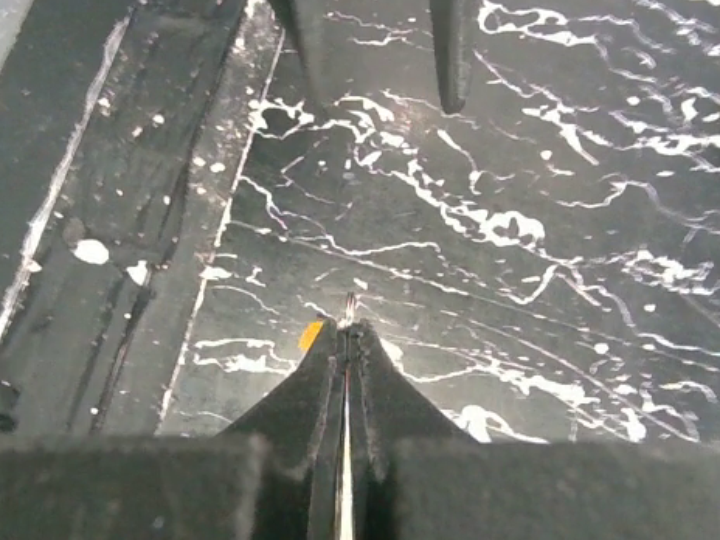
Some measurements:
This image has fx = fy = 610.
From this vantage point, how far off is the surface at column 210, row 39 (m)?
0.392
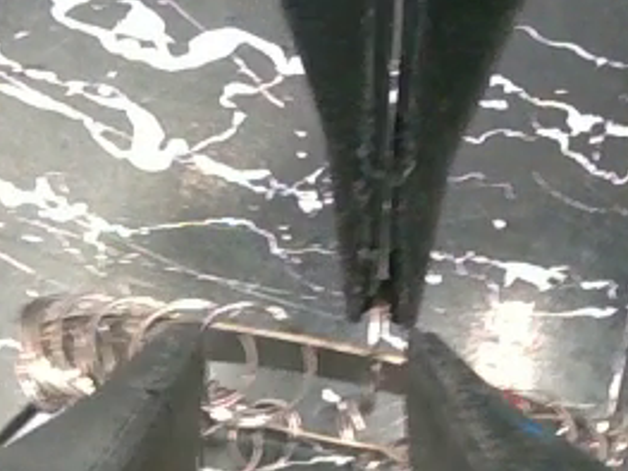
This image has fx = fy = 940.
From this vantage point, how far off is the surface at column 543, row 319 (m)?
0.323
